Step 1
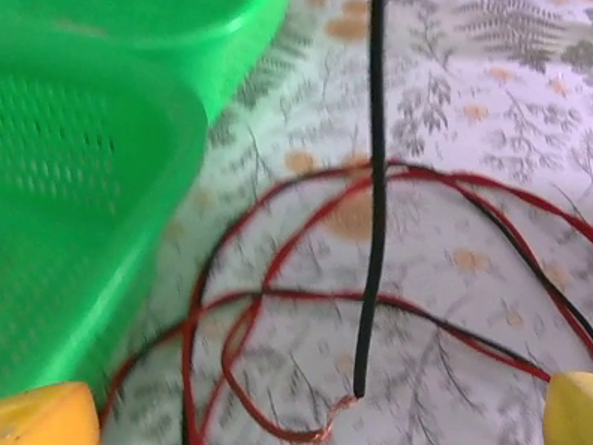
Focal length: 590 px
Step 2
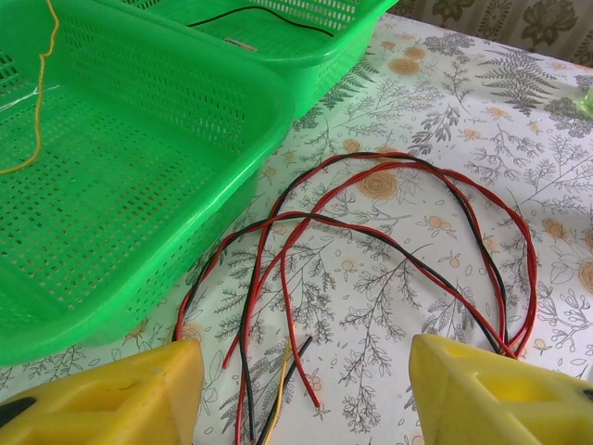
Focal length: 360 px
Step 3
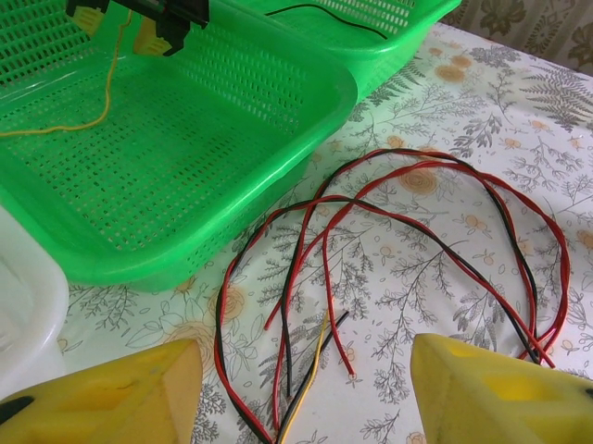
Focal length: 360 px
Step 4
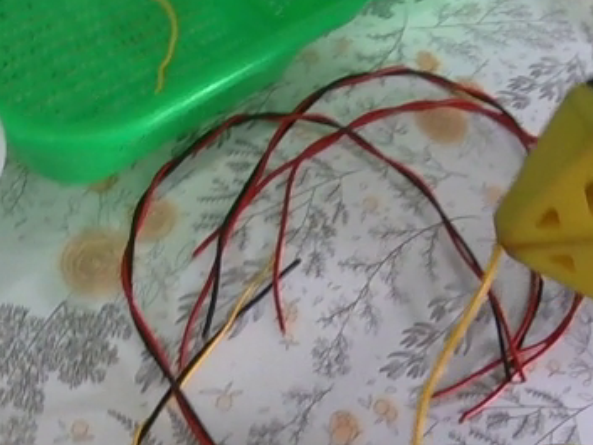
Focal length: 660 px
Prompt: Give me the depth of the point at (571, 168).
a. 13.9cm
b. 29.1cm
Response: a

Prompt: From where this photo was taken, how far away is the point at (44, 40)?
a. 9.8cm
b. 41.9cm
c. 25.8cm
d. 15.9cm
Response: b

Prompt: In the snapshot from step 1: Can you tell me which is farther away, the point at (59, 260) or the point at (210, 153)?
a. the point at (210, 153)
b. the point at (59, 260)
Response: a

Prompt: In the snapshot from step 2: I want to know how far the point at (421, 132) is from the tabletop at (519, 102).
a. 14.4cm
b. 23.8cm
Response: a

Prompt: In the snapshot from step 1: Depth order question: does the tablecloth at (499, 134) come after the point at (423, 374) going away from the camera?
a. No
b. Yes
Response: b

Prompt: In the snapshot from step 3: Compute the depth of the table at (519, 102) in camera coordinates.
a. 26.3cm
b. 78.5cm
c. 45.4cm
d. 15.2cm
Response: c

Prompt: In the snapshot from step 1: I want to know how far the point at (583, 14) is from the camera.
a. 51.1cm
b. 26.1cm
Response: a

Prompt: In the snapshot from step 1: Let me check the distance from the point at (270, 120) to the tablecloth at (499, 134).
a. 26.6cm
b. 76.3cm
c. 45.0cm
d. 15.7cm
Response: d

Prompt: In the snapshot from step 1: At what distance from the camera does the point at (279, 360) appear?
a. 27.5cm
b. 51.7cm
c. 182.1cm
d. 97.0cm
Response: a

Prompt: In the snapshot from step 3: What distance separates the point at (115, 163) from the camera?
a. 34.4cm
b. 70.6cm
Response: a

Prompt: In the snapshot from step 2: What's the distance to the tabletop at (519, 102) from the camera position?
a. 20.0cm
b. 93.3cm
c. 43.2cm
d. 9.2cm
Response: c

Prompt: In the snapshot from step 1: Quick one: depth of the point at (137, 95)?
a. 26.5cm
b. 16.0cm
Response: a

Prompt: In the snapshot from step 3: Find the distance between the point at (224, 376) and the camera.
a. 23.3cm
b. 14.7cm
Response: a

